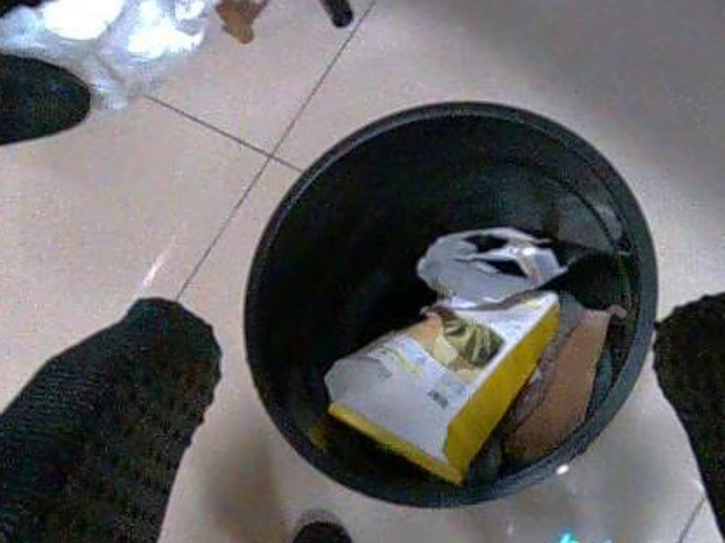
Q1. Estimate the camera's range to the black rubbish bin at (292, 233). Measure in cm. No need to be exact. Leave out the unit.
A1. 48

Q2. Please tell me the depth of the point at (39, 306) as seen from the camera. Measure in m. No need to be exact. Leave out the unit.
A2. 0.86

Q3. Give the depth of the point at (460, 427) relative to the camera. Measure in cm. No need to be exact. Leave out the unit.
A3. 46

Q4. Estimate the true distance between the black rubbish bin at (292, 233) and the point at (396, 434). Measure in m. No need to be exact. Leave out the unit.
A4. 0.15

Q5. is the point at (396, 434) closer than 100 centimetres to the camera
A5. Yes.

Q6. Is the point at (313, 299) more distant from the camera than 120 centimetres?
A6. No.

